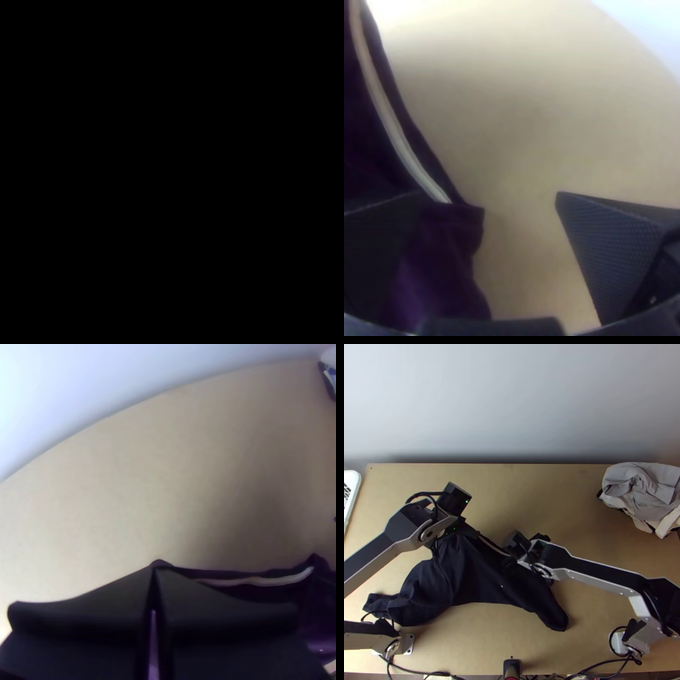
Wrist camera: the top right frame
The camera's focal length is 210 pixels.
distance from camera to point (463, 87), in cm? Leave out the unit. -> 18.4
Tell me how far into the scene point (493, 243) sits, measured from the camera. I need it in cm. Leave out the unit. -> 16.0
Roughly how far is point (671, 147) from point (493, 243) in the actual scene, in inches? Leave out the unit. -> 10.8
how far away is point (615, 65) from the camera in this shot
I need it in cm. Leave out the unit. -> 25.4
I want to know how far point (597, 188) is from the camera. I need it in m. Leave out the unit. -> 0.196
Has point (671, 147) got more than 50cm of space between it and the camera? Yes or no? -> no
